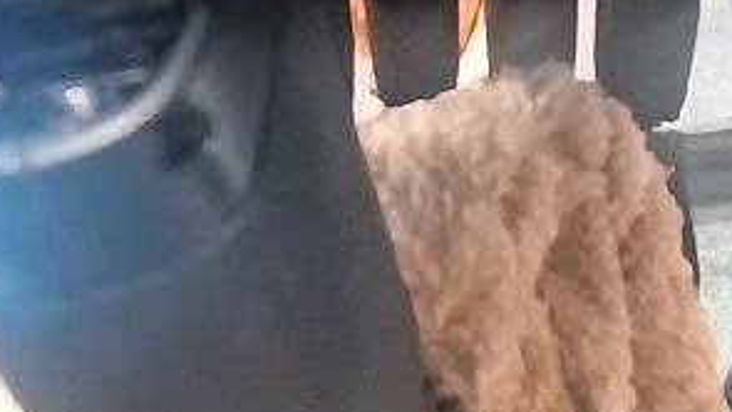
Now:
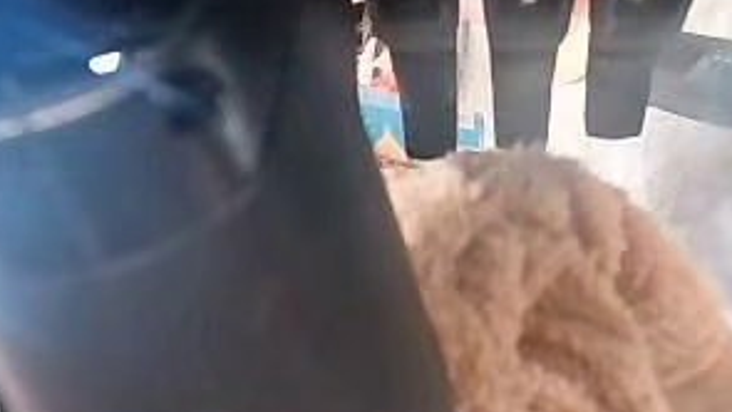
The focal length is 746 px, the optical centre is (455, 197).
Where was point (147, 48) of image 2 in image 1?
moved
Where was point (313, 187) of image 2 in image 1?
on the gripper
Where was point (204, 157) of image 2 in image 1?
moved
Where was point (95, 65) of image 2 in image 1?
moved
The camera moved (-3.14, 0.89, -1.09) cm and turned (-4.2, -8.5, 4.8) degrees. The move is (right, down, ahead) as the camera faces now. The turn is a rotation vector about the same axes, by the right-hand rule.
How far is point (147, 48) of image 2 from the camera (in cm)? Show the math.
Match in image 1: it moved, so can't triangulate
Depth ≈ 5.5 cm
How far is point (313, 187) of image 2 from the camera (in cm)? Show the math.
Match in image 1: it moves with the camera, so can't triangulate
Depth ≈ 6.4 cm
